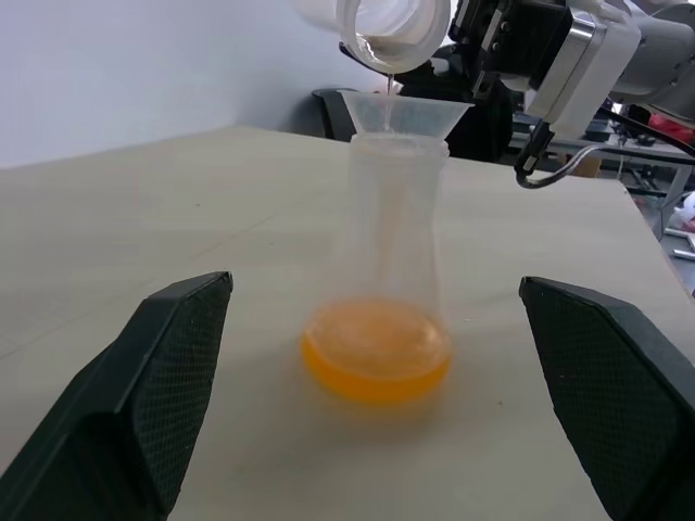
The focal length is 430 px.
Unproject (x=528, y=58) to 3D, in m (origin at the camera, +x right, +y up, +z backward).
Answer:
(0.088, 0.099, -0.205)

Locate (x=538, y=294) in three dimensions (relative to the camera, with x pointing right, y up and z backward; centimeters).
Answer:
(4.2, -0.7, -9.4)

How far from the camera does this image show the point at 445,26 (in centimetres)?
19.9

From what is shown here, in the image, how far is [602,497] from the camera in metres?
0.072

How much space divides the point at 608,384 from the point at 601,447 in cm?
1.1

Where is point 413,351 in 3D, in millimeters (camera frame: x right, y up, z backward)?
(40, -54, -261)

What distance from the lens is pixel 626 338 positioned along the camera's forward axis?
67 mm

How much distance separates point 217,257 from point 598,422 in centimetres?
36.3

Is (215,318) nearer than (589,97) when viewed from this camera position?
Yes

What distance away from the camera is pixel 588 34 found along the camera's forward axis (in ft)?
0.624

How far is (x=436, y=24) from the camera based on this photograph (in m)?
0.199

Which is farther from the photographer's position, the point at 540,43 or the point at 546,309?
the point at 540,43

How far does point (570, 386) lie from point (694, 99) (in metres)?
0.275

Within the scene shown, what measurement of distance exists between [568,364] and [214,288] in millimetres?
73

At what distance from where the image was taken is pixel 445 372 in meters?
0.266

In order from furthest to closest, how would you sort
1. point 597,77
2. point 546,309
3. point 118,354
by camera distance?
point 597,77
point 546,309
point 118,354

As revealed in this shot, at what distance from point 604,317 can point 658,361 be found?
11 millimetres

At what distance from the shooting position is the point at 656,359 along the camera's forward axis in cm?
6.3

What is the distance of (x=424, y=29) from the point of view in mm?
202

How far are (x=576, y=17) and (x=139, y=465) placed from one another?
9.22 inches

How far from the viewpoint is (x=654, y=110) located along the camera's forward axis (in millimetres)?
275

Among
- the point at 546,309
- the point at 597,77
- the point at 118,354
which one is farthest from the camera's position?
the point at 597,77

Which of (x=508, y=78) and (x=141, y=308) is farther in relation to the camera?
(x=508, y=78)
